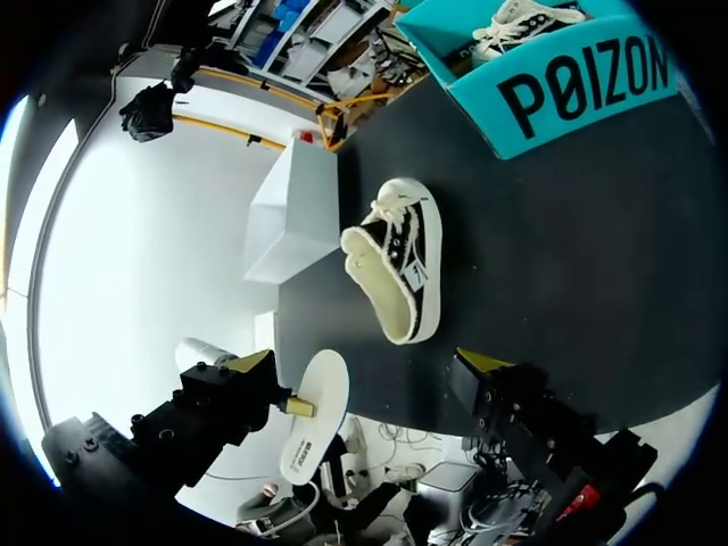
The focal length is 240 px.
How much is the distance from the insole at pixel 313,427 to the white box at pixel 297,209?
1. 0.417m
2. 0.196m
1.

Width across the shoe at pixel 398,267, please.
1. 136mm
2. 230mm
1.

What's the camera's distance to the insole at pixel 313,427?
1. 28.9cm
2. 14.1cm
1.

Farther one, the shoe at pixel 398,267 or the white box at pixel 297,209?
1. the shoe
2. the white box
2.

